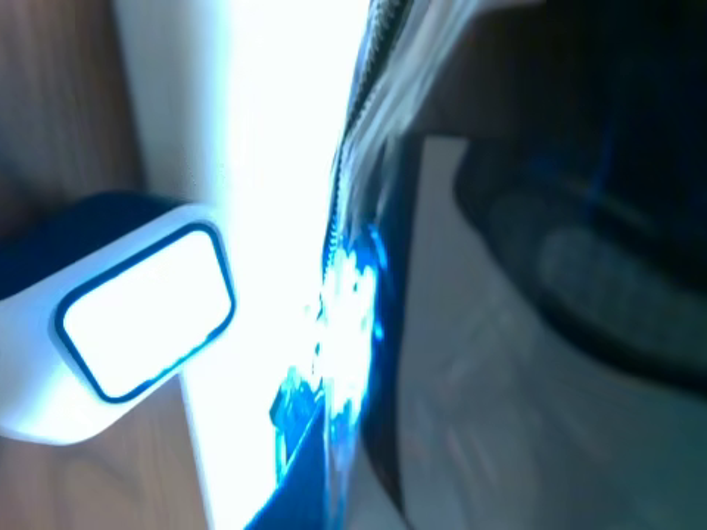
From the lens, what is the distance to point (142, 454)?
35.1 centimetres

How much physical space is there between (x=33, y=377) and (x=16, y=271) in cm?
4.4

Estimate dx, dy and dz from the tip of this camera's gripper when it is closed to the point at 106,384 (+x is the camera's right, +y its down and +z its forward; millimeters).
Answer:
(-112, 20, 122)

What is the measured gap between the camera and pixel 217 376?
380 mm

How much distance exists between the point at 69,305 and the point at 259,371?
19.6 cm

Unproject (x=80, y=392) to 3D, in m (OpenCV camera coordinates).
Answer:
(-0.119, 0.055, 0.207)

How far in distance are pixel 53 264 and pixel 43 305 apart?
0.060ft

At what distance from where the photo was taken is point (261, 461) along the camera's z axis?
420 mm

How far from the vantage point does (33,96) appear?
228 mm

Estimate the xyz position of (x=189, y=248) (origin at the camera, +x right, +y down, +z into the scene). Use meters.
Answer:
(-0.079, -0.008, 0.229)

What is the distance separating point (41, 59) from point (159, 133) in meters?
0.076

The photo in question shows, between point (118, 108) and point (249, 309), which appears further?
point (249, 309)

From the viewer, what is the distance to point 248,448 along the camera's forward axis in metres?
0.417

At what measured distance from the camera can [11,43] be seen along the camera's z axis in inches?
8.43

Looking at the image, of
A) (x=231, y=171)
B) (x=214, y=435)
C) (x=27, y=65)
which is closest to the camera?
(x=27, y=65)

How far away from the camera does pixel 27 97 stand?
226mm

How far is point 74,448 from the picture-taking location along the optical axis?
29.0cm

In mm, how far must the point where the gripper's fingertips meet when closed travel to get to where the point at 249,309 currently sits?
262

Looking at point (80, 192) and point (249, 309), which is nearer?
point (80, 192)

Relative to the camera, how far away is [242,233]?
318 mm

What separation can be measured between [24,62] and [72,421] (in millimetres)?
168

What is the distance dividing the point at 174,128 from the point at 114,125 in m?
0.034

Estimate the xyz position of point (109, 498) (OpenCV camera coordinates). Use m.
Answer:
(-0.168, 0.161, 0.328)

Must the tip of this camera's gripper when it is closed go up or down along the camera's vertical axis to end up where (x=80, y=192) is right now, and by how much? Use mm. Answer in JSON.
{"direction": "up", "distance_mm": 75}

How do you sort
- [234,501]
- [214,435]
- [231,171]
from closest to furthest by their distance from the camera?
[231,171] → [214,435] → [234,501]

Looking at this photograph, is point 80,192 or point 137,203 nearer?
point 137,203
